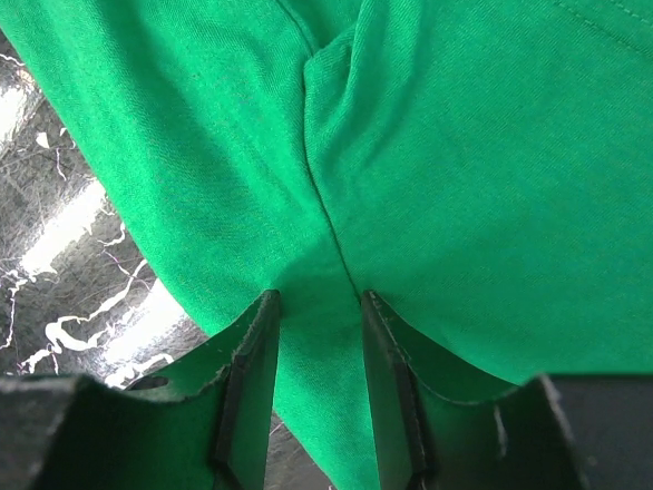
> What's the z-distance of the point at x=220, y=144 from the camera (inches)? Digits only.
5.6
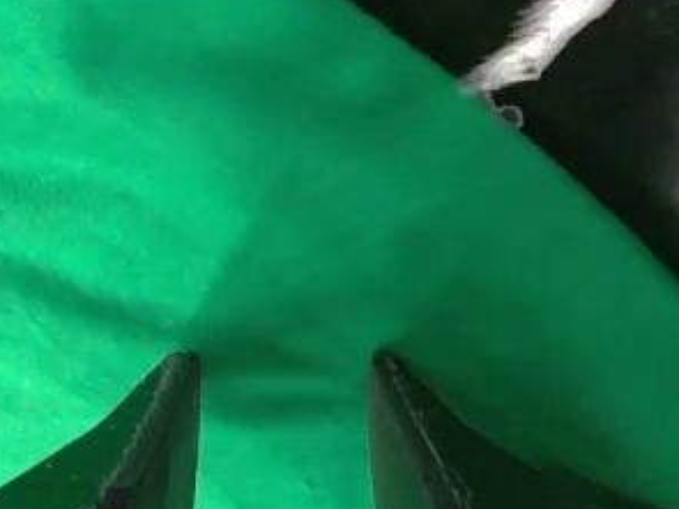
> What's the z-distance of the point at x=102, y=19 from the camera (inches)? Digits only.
5.0
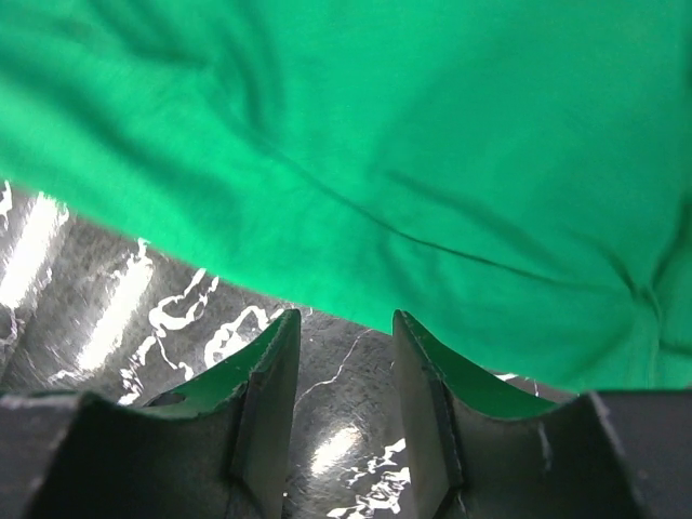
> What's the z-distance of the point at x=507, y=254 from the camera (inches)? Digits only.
7.7
